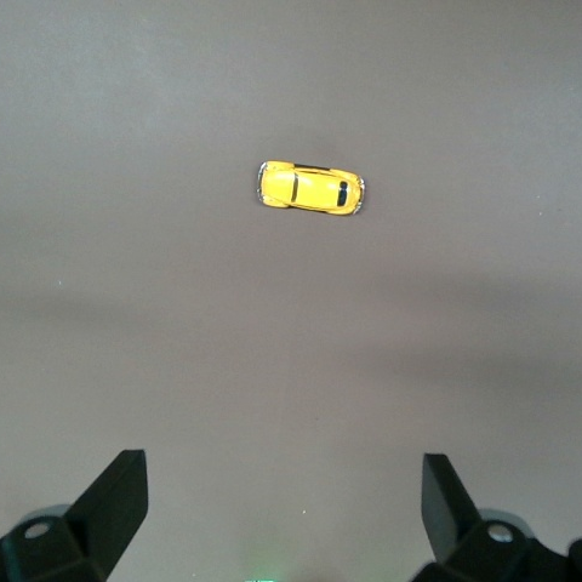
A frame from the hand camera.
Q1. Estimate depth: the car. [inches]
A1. 18.9 inches

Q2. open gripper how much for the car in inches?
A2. 1.8 inches

